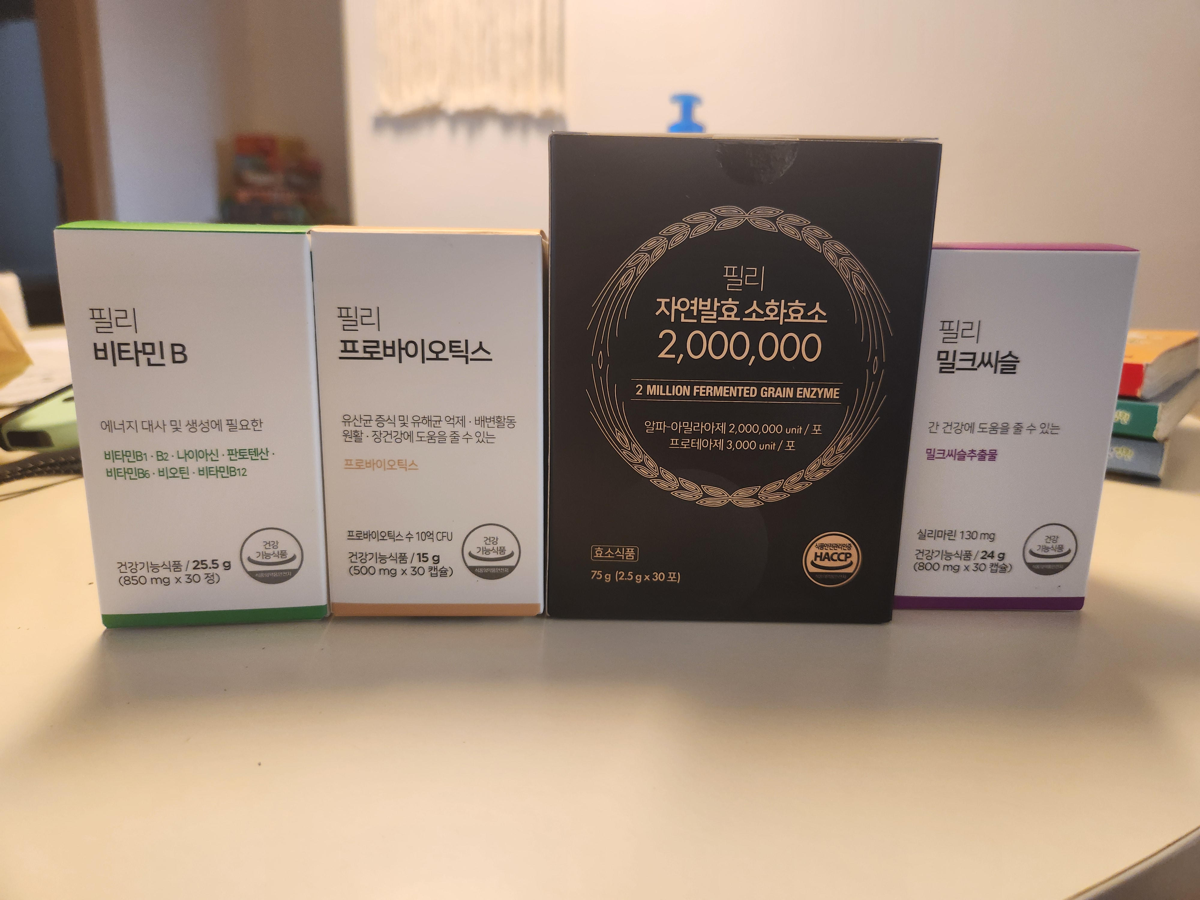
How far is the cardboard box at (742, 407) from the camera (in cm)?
26.1
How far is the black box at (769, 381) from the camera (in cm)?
26.1
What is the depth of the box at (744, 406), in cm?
26.1
